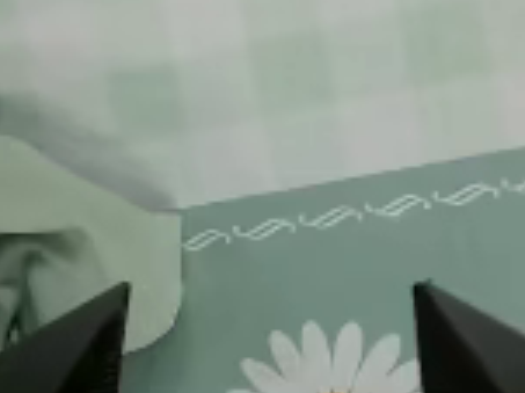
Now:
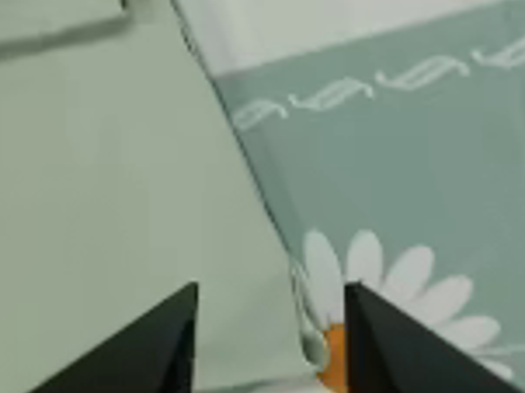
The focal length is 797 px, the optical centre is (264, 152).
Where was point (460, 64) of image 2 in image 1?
[424, 201]
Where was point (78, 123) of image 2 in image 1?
[118, 228]
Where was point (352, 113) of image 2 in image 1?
[345, 231]
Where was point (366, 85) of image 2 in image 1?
[357, 211]
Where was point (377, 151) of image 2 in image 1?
[361, 260]
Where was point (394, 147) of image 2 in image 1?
[374, 258]
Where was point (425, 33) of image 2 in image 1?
[401, 177]
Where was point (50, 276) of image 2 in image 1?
hidden
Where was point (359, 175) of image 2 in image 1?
[346, 278]
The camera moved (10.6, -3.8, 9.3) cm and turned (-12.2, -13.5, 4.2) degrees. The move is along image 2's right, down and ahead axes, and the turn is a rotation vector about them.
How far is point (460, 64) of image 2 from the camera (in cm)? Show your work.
In image 1: (424, 201)
Lens distortion: small
With the camera's turn undone = (424, 201) rotated by (12.2, 13.5, -4.2) degrees = (634, 6)
Shift in x = 634 - 460 = 174 px
Pixels from centre = 634 - 264 = 370 px
Depth = (focal length * move right - pixels from centre * move ahead) / shift = (797 * 10.6 - 370 * 9.3) / 174 = (8448.2 - 3441) / 174 = 5007.2 / 174 = 28.8 cm
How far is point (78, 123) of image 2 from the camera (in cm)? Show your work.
In image 1: (118, 228)
Lens distortion: small
With the camera's turn undone = (118, 228) rotated by (12.2, 13.5, -4.2) degrees = (308, 61)
Shift in x = 308 - 78 = 230 px
Pixels from centre = 308 - 264 = 44 px
Depth = (focal length * move right - pixels from centre * move ahead) / shift = (797 * 10.6 - 44 * 9.3) / 230 = (8448.2 - 409.2) / 230 = 8039 / 230 = 35.0 cm
